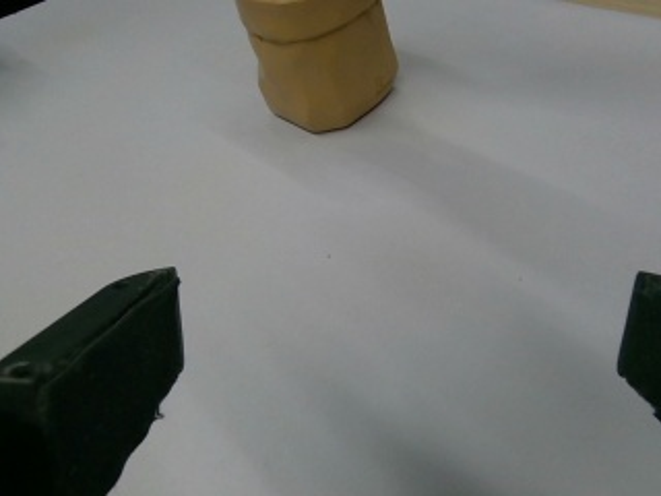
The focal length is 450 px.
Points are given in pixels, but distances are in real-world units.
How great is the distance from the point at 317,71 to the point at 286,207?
74mm

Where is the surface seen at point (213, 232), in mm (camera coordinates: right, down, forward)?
(-59, -8, 232)

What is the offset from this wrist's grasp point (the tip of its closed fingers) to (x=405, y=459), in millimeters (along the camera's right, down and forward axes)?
(10, 63, 34)

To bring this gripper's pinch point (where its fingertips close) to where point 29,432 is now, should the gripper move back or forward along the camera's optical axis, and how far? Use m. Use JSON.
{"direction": "back", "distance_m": 0.055}

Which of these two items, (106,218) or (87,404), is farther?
(106,218)

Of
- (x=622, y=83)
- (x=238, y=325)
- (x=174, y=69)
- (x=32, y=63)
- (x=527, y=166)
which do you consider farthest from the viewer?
(x=32, y=63)

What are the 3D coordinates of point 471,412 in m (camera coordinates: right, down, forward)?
(0.049, 0.056, 0.152)

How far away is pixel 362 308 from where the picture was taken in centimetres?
18.7

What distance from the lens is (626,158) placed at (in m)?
0.21

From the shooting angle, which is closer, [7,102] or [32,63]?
[7,102]

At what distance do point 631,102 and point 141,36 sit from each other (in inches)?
15.57

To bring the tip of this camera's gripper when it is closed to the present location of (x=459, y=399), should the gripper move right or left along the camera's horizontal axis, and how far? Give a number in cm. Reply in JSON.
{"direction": "right", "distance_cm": 3.0}

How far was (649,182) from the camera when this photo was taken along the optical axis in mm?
200

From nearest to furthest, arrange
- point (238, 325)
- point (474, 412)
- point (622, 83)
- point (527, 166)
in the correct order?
point (474, 412) → point (238, 325) → point (527, 166) → point (622, 83)

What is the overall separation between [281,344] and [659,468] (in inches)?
5.26

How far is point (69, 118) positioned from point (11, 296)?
163 millimetres

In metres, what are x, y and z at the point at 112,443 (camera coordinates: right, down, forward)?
(-0.032, 0.029, 0.068)

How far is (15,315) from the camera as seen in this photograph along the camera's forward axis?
0.22 m

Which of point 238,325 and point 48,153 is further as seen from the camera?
point 48,153

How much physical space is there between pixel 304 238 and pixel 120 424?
0.15m

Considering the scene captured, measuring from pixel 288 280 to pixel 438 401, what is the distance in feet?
0.28

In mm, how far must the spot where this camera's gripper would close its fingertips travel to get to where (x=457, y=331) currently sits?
74

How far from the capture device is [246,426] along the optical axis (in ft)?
0.54

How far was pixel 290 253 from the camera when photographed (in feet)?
0.70

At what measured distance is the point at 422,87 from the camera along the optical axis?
28.3cm

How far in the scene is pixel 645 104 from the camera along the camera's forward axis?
236mm

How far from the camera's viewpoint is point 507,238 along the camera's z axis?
0.20 m
